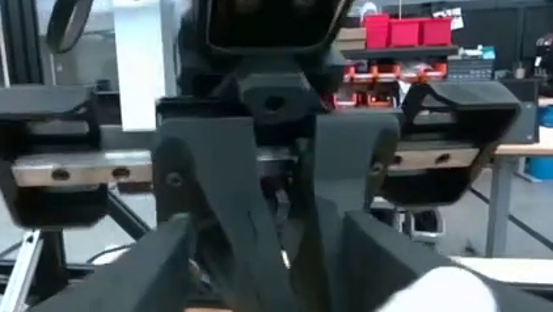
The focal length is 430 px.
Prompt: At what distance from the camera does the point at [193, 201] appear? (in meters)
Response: 0.129

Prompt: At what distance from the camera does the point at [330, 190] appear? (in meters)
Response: 0.126

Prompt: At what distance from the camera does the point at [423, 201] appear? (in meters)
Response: 0.190

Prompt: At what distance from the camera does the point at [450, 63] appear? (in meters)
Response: 2.156

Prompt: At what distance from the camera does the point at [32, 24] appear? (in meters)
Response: 0.494

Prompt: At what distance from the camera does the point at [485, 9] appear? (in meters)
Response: 4.164

